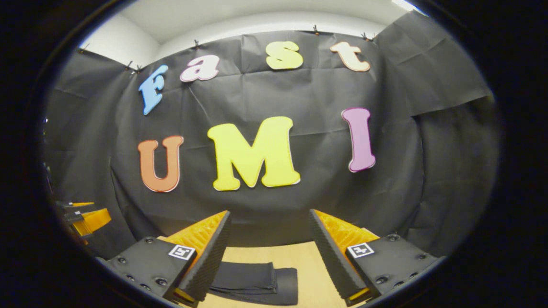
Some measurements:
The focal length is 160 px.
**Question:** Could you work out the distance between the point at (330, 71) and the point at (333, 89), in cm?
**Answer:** 15.8

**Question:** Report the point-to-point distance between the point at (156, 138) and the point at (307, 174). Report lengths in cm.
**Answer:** 74.3

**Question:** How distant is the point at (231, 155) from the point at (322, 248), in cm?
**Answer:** 59.0

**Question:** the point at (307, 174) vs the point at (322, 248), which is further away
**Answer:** point at (307, 174)

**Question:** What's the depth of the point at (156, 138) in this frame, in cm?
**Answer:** 58.8

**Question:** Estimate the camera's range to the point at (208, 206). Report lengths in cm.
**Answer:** 62.0

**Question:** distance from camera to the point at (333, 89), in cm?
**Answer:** 69.7

